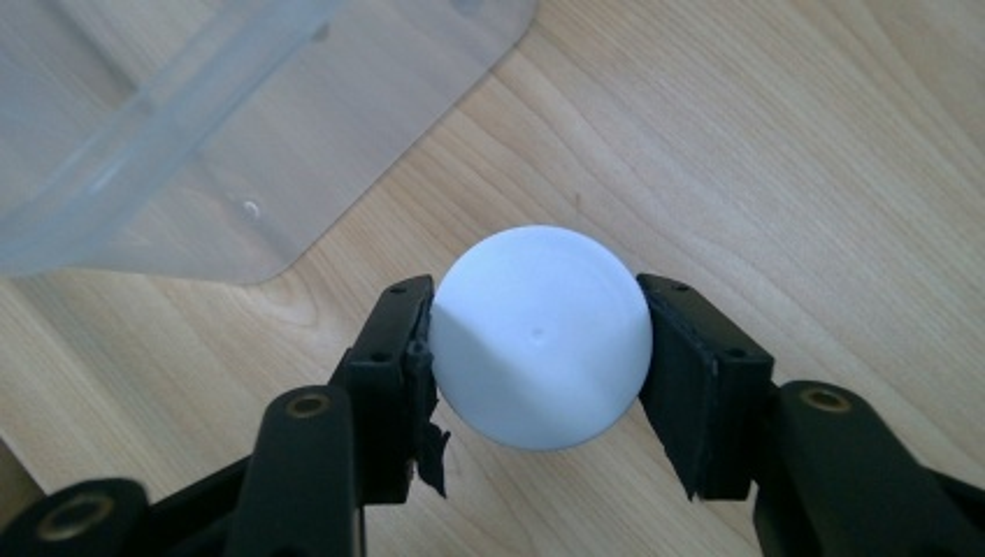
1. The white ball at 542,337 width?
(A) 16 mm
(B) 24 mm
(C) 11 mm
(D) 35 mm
(D)
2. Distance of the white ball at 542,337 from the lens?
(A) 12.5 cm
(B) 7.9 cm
(B)
